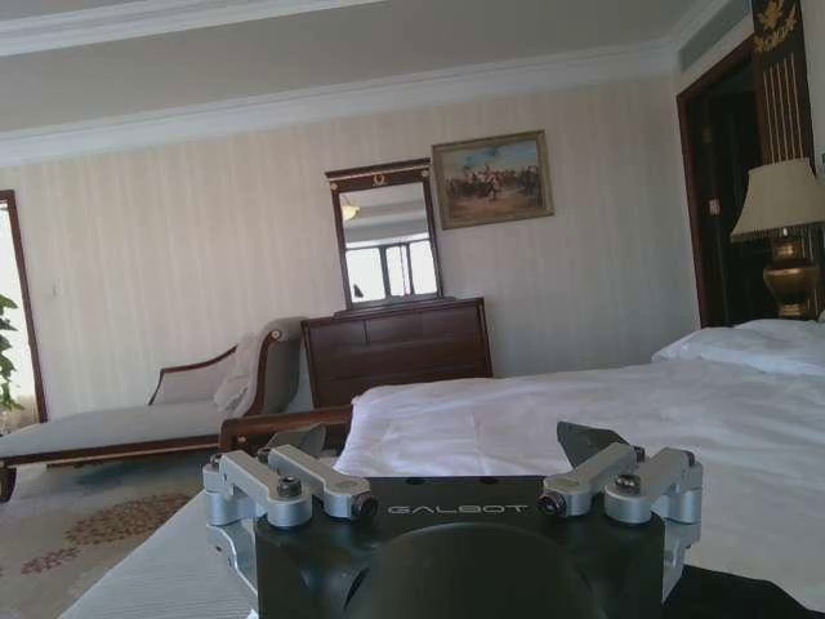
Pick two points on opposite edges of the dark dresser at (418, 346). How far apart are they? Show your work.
Real size ≈ 113.0 cm
Opposite edges: (309, 363), (486, 337)
Apparent size = sqrt((486 - 309)^2 + (363 - 337)^2) = 179 px
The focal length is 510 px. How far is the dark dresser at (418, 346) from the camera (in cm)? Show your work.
Distance = focal length * real size / apparent size = 510 * 113.0 / 179 = 322.0 cm
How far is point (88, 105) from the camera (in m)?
3.361
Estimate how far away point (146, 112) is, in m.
3.601
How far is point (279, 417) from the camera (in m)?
1.736
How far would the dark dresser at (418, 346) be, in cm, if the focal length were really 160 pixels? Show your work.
Distance = focal length * real size / apparent size = 160 * 113.0 / 179 = 101.0 cm
